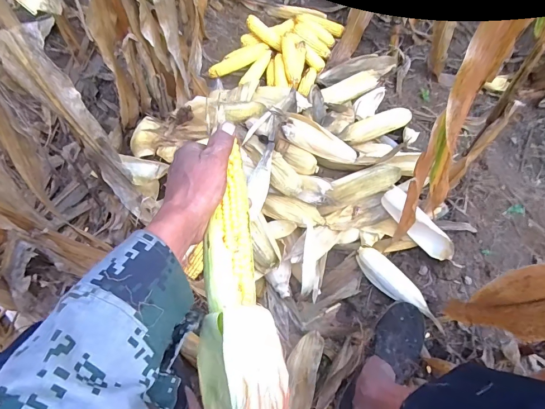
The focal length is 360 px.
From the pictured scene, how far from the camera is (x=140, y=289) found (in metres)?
0.288

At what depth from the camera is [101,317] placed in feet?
0.871

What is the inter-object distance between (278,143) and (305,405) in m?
0.584

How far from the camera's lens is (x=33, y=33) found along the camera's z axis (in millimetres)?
505

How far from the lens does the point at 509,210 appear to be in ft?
3.299

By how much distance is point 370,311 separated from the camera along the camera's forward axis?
84.5 centimetres

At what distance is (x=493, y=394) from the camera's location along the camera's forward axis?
443 mm

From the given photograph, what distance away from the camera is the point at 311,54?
4.279 feet

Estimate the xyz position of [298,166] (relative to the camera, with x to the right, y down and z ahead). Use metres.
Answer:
(0.065, -0.095, 0.896)

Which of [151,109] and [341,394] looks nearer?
[341,394]

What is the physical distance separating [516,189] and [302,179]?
0.685 m

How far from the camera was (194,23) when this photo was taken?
111.2 centimetres

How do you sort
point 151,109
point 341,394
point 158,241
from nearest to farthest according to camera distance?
point 158,241
point 341,394
point 151,109

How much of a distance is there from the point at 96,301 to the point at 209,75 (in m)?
1.036

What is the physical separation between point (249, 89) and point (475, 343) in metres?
0.844

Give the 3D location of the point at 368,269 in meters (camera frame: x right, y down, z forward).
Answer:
(0.230, 0.155, 0.854)

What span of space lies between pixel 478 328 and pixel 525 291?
370 mm

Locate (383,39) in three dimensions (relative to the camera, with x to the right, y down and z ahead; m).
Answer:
(0.419, -0.618, 1.335)

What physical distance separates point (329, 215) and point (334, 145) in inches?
7.27

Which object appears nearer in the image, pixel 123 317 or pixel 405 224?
pixel 123 317

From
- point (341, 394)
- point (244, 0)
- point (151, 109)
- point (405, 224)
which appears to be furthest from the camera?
point (244, 0)

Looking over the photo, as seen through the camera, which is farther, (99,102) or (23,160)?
(99,102)

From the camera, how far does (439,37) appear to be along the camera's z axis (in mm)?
1150
